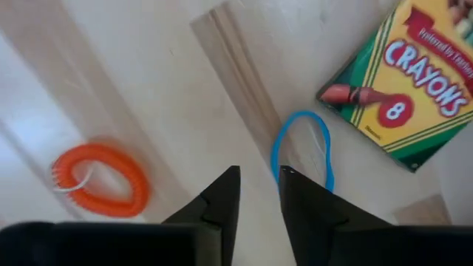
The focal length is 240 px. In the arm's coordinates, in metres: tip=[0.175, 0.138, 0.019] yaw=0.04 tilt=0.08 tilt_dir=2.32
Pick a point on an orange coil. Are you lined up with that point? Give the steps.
Orange coil: at (99, 152)
Spot straight below the gripper: (257, 147)
Gap right in the image ≈ -0.094 m
Gap up in the image ≈ -0.003 m
Image right, in the arm's axes = (cos(yaw), sin(yaw)) = (cos(0.04), sin(0.04)) = (0.999, 0.040)
Image up, in the arm's axes = (-sin(yaw), cos(yaw)) = (-0.040, 0.999)
Move = gap right × image right + gap up × image up = -0.094 × (0.999, 0.040) + (-0.003) × (-0.040, 0.999) = (-0.094, -0.007) m
New position = tip + move = (0.175, 0.138) + (-0.094, -0.007) = (0.081, 0.131) m
Length of the move = √((-0.094)² + (-0.007)²) = 0.094 m
Lined up (within 0.02 m)? 0.094 ≥ 0.02, so no
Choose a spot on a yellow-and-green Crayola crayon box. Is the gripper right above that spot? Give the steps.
Yellow-and-green Crayola crayon box: at (400, 91)
Spot straight below the gripper: (257, 147)
Gap right in the image ≈ 0.070 m
Gap up in the image ≈ 0.034 m
Image right, in the arm's axes = (cos(yaw), sin(yaw)) = (cos(0.04), sin(0.04)) = (0.999, 0.040)
Image up, in the arm's axes = (-sin(yaw), cos(yaw)) = (-0.040, 0.999)
Move = gap right × image right + gap up × image up = 0.070 × (0.999, 0.040) + 0.034 × (-0.040, 0.999) = (0.069, 0.037) m
New position = tip + move = (0.175, 0.138) + (0.069, 0.037) = (0.244, 0.175) m
Length of the move = √(0.069² + 0.037²) = 0.078 m
Lined up (within 0.02 m)? 0.078 ≥ 0.02, so no
